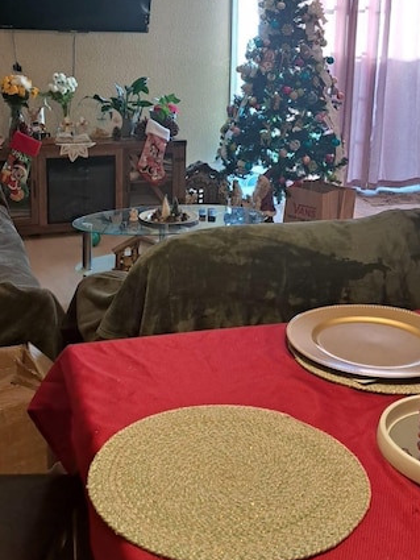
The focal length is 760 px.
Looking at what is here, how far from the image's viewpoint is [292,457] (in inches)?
40.0

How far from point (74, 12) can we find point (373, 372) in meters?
4.48

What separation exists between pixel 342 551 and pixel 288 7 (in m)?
4.29

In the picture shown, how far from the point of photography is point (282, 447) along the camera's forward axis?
3.40 ft

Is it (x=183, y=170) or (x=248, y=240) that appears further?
(x=183, y=170)

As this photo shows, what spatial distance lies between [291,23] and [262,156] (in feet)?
2.86

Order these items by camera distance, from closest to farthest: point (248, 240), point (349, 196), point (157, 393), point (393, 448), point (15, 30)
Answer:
1. point (393, 448)
2. point (157, 393)
3. point (248, 240)
4. point (349, 196)
5. point (15, 30)

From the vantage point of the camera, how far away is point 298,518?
0.90m

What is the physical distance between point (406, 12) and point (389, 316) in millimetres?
5275

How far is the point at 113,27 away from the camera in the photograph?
521 cm

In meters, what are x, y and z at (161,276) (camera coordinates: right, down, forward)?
(-0.12, -0.01, 1.81)

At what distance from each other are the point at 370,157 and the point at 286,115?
1.67 metres

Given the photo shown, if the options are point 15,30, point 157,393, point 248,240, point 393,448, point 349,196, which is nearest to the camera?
point 393,448

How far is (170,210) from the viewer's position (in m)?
3.65

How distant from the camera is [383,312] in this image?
1.42m

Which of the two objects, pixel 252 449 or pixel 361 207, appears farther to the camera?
pixel 361 207

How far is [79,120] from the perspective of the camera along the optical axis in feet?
17.6

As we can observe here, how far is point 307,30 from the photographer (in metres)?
4.71

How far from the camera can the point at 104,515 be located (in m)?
0.91

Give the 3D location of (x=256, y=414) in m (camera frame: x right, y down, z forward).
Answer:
(0.07, 0.19, 1.11)

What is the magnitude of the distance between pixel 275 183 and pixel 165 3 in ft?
5.48

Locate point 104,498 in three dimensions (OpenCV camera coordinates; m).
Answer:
(-0.12, 0.25, 0.93)
